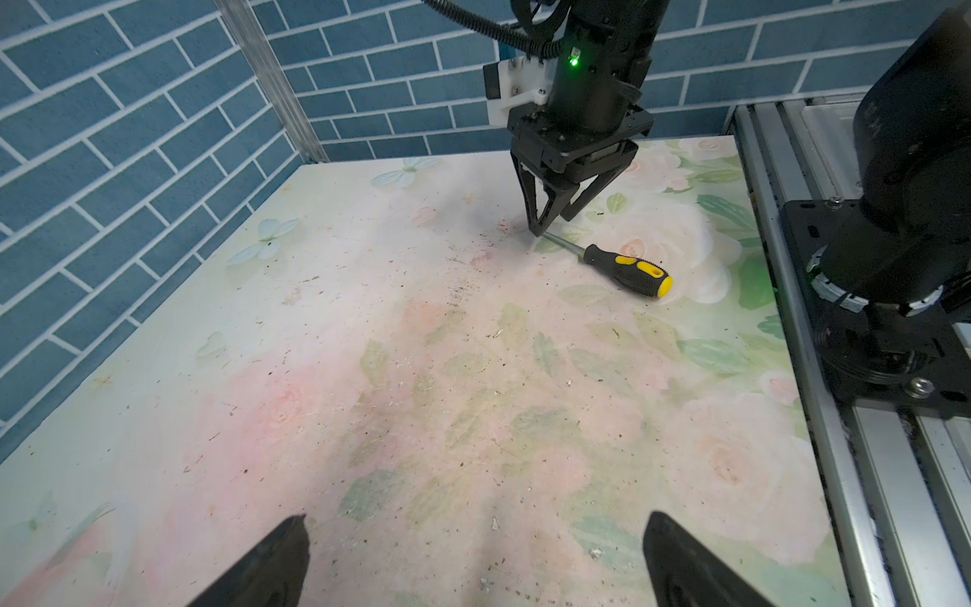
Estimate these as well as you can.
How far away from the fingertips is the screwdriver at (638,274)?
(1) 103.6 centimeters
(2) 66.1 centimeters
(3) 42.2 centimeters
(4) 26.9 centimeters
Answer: 4
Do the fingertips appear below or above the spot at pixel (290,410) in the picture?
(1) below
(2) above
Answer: 1
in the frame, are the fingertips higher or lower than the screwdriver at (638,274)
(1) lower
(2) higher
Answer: 1
